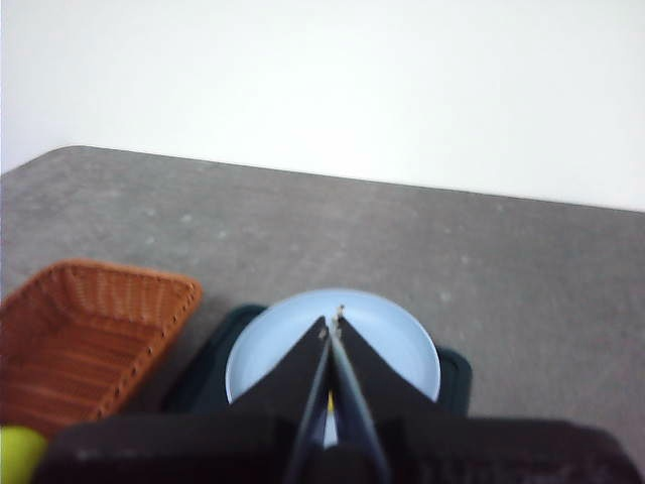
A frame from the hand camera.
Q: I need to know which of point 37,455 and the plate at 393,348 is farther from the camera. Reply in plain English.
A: That's the plate at 393,348.
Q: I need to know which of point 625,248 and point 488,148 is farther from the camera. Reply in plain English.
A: That's point 488,148.
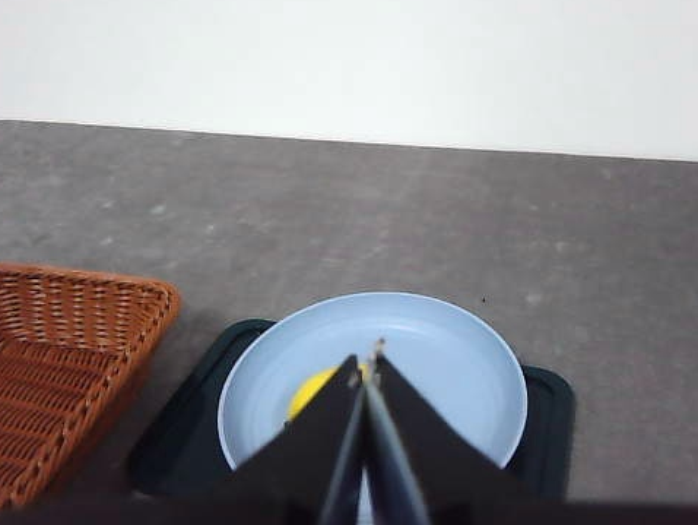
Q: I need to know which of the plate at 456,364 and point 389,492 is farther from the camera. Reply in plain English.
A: That's the plate at 456,364.
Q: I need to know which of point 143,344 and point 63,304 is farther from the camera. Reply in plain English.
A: That's point 63,304.
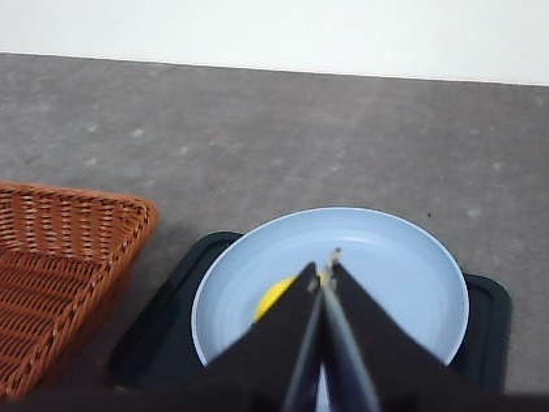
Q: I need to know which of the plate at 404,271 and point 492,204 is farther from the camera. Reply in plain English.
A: That's point 492,204.
